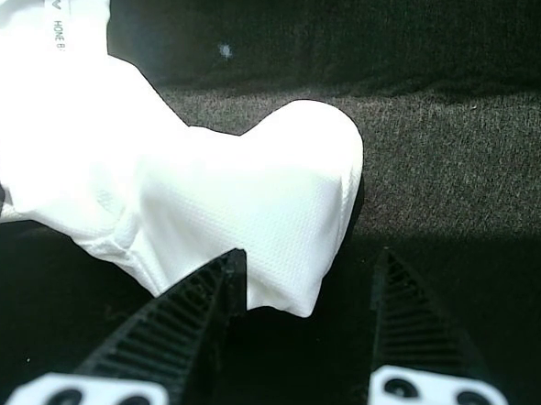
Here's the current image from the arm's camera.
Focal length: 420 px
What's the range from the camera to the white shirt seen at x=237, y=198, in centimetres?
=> 15.6 cm.
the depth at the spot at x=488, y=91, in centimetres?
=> Its depth is about 22.0 cm.
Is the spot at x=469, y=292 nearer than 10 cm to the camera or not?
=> No.
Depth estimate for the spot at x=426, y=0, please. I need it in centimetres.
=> 21.9 cm from the camera.
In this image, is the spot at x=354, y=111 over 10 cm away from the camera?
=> Yes.
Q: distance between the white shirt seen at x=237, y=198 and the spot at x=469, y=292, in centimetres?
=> Estimated: 13.3 cm.
